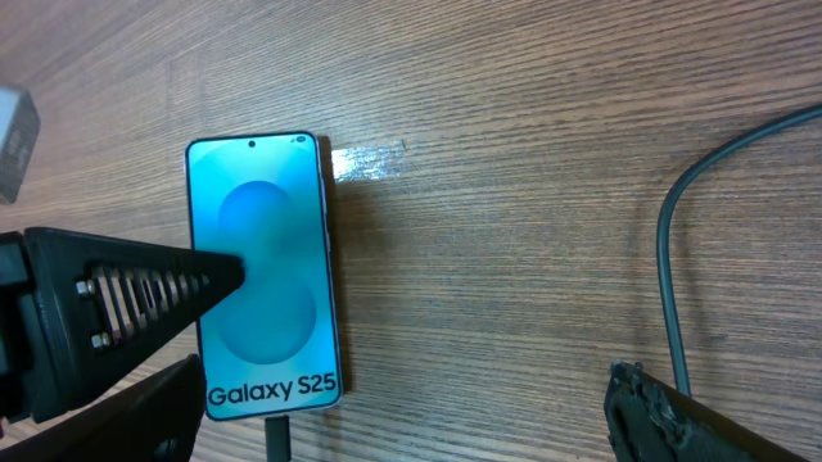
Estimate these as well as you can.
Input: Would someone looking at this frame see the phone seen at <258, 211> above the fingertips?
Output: yes
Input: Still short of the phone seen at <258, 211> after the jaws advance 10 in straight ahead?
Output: no
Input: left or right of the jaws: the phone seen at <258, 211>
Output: left
